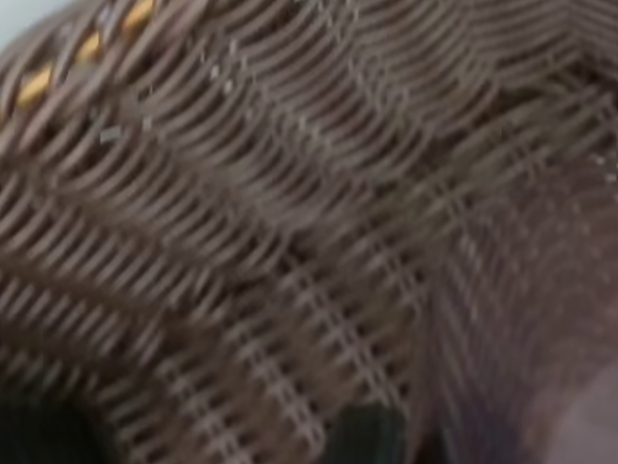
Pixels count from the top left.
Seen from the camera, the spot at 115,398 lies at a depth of 28 cm.
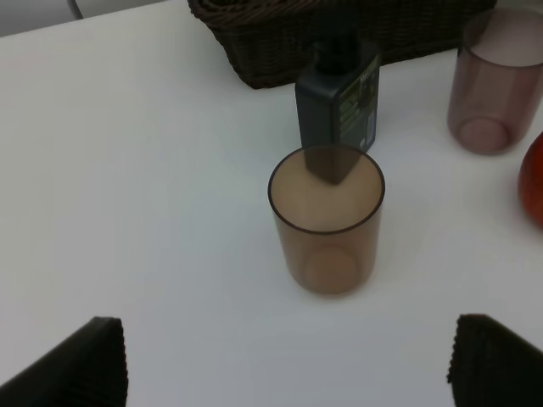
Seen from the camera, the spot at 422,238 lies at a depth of 40 cm.
